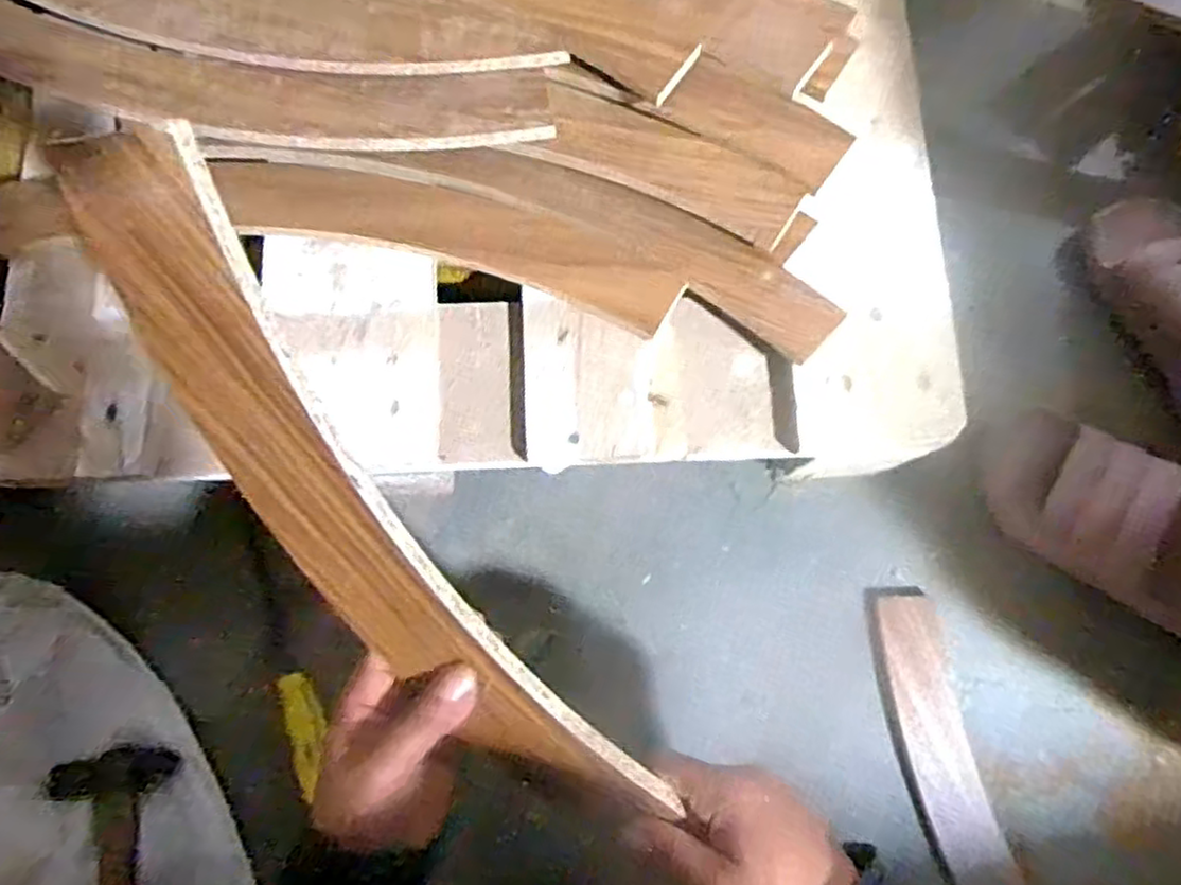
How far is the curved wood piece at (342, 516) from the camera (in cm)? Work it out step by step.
Opposite edges: (130, 127), (634, 803)
True size ≈ 35.1 cm
Size in the image = √((634 - 130)² + (803 - 127)²) = 843 px
Focal length ≈ 770 px
Depth = focal length · true size / size in the image = 770 · 35.1 / 843 = 32.1 cm
